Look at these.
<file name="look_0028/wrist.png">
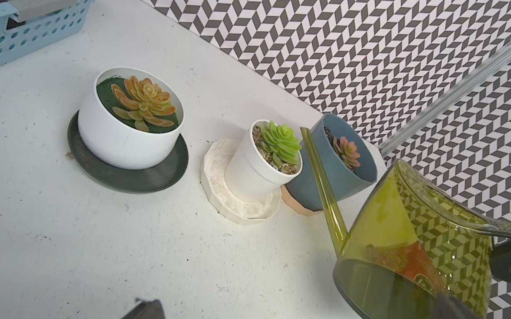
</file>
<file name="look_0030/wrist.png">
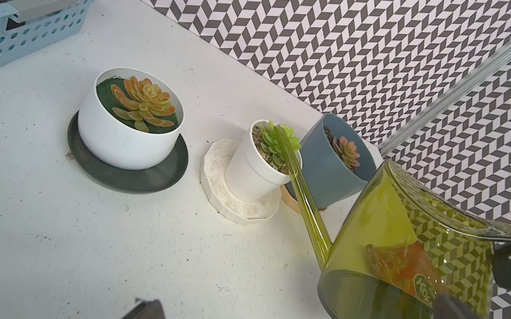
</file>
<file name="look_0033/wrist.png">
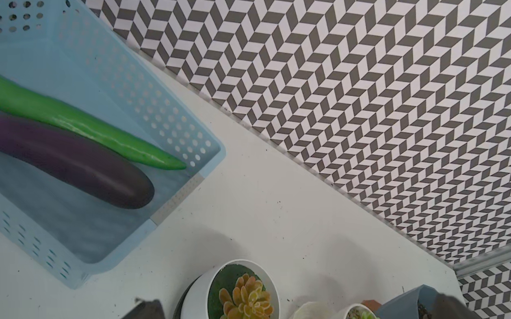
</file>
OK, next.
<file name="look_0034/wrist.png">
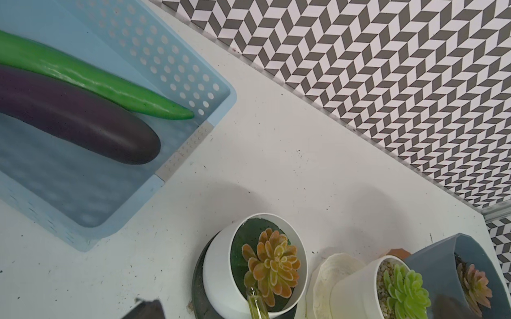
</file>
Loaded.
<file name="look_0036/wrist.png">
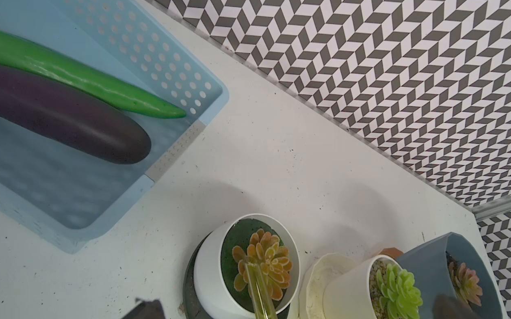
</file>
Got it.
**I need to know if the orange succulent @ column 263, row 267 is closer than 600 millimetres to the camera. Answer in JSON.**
{"result": true}

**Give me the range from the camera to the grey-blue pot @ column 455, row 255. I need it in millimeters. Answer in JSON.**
{"result_mm": 415}

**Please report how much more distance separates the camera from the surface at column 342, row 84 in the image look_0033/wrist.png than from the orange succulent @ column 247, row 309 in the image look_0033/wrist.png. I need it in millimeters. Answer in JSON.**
{"result_mm": 221}

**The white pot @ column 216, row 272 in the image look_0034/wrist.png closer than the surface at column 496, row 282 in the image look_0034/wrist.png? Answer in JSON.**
{"result": true}

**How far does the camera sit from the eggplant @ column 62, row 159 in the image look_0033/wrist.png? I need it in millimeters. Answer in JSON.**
{"result_mm": 302}

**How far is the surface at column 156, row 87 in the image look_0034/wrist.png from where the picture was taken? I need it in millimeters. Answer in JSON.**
{"result_mm": 380}

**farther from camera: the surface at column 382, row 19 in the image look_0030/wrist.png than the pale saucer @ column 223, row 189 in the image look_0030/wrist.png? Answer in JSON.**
{"result": true}

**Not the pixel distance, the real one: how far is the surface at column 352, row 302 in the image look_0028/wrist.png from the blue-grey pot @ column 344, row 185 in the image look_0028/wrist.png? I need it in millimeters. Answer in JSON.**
{"result_mm": 172}

